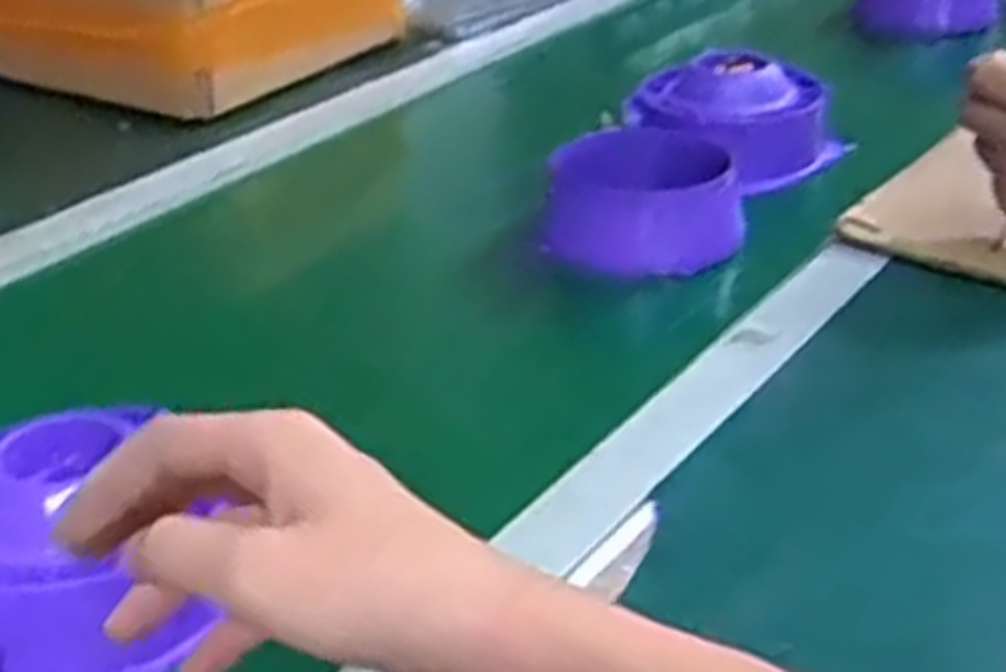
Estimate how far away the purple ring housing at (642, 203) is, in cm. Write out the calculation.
Edge pixels: (543, 207), (743, 207)
Real size ~ 12.5 cm
Apparent size = 743 - 543 = 200 px
Focal length ~ 1430 px
Distance from the camera = focal length * real size / apparent size = 1430 * 12.5 / 200 = 89.4 cm
